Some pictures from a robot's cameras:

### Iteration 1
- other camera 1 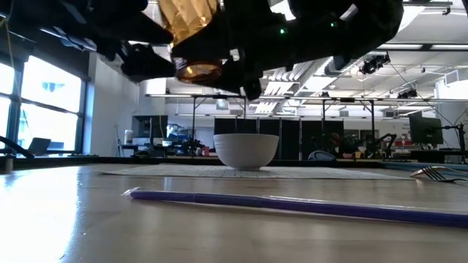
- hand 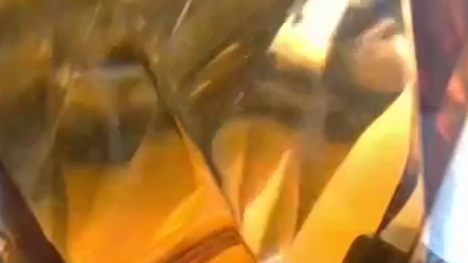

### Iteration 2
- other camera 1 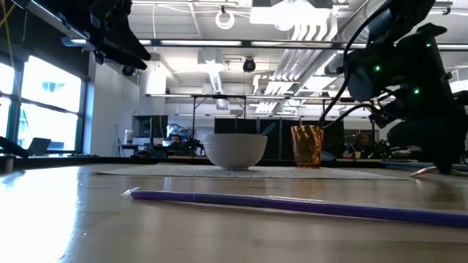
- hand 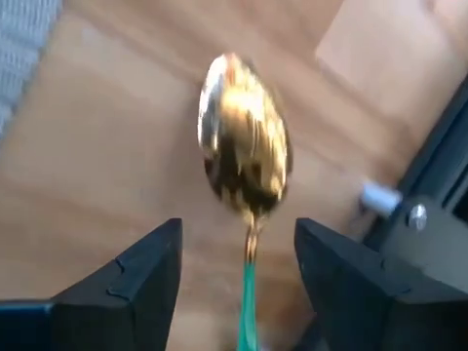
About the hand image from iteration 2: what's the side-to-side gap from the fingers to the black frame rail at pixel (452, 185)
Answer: Right 12.0 cm.
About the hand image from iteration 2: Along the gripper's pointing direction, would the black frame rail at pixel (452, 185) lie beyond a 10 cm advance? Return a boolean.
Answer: False
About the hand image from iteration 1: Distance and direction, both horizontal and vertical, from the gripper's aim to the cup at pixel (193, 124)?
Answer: Left 0.7 cm and up 4.0 cm.
